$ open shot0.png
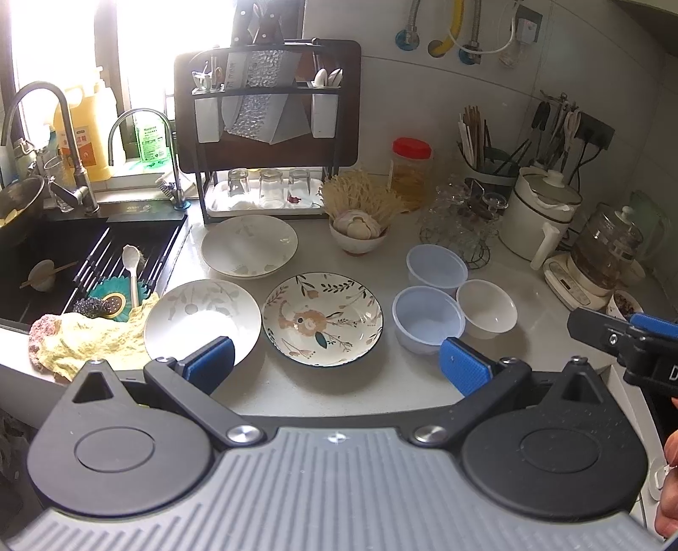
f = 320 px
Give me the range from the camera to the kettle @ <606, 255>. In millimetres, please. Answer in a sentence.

In camera coordinates, the kettle @ <606, 255> has a depth of 512 millimetres.

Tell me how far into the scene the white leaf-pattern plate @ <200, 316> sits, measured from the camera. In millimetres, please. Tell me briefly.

The white leaf-pattern plate @ <200, 316> sits 476 millimetres from the camera.

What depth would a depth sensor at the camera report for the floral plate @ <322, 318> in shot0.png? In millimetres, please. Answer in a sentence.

Looking through the camera, the floral plate @ <322, 318> in shot0.png is about 496 millimetres away.

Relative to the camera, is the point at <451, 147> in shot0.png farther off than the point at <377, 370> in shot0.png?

yes

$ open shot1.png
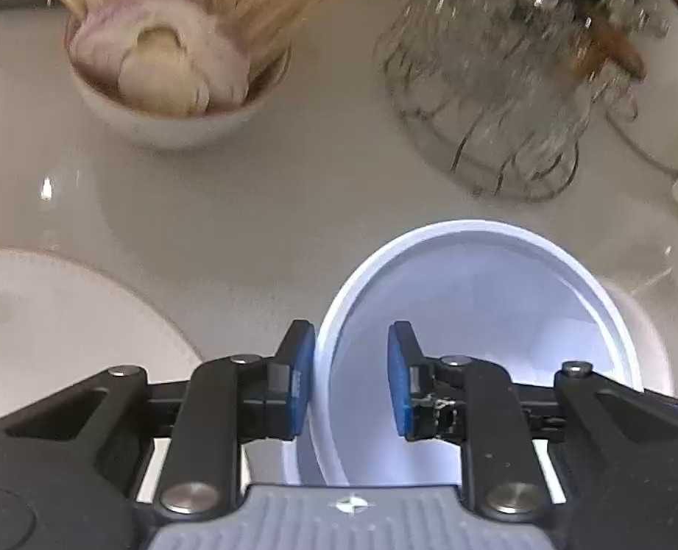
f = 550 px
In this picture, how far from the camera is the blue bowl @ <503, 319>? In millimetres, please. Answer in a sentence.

Measured from the camera, the blue bowl @ <503, 319> is 198 millimetres away.

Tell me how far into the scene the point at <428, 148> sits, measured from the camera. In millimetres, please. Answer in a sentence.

Measured from the camera, the point at <428, 148> is 358 millimetres away.

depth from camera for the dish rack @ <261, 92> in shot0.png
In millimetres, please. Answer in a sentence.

The depth of the dish rack @ <261, 92> in shot0.png is 497 millimetres.

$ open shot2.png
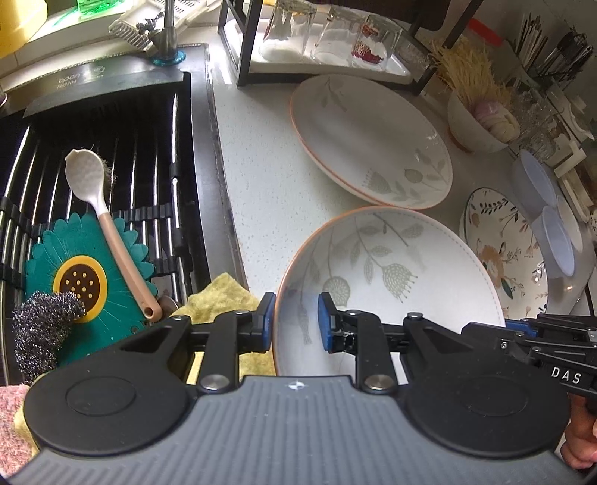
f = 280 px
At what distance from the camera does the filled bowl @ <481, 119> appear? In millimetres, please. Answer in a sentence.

The filled bowl @ <481, 119> has a depth from the camera of 279 millimetres.

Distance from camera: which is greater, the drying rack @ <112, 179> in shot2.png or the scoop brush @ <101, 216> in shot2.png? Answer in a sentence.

Comparing how far the drying rack @ <112, 179> in shot2.png and the scoop brush @ <101, 216> in shot2.png are from the camera, the farther is the drying rack.

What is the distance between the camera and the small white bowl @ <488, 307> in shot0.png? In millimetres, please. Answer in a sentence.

The depth at the small white bowl @ <488, 307> in shot0.png is 539 millimetres.

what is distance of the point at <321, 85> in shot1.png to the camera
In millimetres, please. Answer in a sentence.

The picture puts the point at <321, 85> in shot1.png at a depth of 352 millimetres.

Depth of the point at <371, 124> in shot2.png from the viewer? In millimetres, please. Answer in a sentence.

Seen from the camera, the point at <371, 124> in shot2.png lies at a depth of 306 millimetres.

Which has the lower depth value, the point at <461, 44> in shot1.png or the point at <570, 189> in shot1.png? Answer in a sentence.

Of the point at <461, 44> in shot1.png and the point at <570, 189> in shot1.png, the lower depth value goes to the point at <461, 44> in shot1.png.

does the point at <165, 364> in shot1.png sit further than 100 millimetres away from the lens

yes

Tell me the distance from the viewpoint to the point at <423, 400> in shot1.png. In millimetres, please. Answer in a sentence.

The camera is separated from the point at <423, 400> in shot1.png by 110 millimetres.

